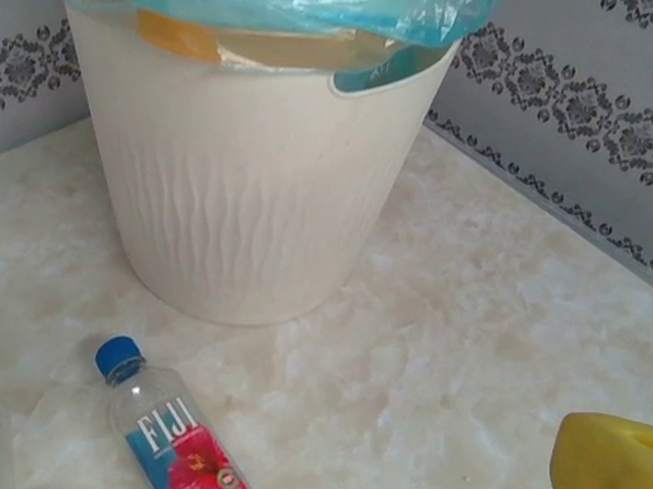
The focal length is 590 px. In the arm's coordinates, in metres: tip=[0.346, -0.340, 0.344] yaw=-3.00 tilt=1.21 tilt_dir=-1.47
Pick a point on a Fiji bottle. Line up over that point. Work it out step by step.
Fiji bottle: pixel (179, 465)
Going straight down, the gripper lands: below the picture
Gap right in the picture: about -0.019 m
Gap up in the picture: about 0.094 m
Picture right, in the arm's axes = (cos(yaw), sin(yaw)) = (cos(-3.00), sin(-3.00)) = (-0.990, -0.141)
Picture up, in the arm's axes = (-sin(yaw), cos(yaw)) = (0.141, -0.990)
Move = gap right * picture right + gap up * picture up = -0.019 * (-0.990, -0.141) + 0.094 * (0.141, -0.990) = (0.032, -0.090) m
New position = tip + move = (0.346, -0.340) + (0.032, -0.090) = (0.378, -0.430) m
Distance to move = sqrt(0.032^2 + (-0.090)^2) = 0.096 m
Lined up to begin with (within 0.02 m)? 0.096 >= 0.02, so no
